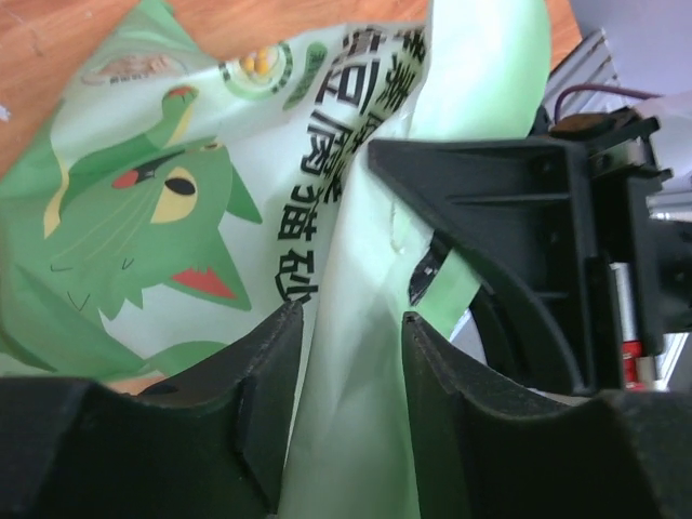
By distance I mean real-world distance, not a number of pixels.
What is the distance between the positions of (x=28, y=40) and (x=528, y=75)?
0.907ft

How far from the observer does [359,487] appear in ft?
0.505

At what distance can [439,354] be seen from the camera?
99 mm

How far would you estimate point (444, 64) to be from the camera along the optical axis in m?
0.172

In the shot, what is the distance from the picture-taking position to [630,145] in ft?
0.509

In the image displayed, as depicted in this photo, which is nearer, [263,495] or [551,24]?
[263,495]

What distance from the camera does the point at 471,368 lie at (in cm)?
9.2

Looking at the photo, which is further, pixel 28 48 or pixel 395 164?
pixel 28 48

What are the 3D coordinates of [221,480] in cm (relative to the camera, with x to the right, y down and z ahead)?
(-2.0, 3.3, 6.4)

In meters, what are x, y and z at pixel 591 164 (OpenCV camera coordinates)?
(0.096, -0.039, 0.168)

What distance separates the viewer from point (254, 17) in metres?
0.318

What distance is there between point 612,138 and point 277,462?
6.70 inches

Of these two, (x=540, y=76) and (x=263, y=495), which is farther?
(x=540, y=76)

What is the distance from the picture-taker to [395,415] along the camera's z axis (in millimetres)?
163

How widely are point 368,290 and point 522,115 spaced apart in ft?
0.351

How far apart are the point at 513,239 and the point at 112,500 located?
0.522 ft

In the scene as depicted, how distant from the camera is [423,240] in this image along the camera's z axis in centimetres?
17.2
